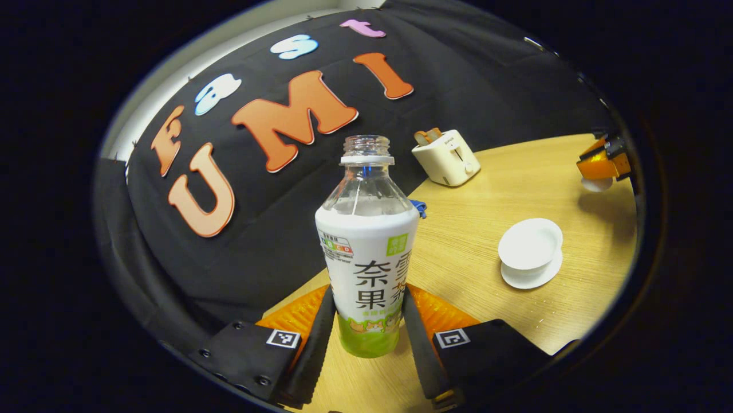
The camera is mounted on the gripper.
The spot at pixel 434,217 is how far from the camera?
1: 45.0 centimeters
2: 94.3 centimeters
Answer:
1: 45.0 centimeters
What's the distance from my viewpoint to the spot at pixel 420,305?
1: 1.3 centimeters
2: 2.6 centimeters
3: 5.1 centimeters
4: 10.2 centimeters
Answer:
4: 10.2 centimeters
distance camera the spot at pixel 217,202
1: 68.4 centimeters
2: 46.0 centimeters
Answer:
2: 46.0 centimeters
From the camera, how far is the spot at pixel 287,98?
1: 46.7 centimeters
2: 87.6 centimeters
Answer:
1: 46.7 centimeters
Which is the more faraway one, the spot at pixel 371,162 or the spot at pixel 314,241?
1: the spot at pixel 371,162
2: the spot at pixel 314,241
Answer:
2: the spot at pixel 314,241
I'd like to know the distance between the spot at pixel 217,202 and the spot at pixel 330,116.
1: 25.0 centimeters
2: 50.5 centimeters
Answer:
2: 50.5 centimeters
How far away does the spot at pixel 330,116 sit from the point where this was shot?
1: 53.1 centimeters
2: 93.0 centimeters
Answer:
1: 53.1 centimeters
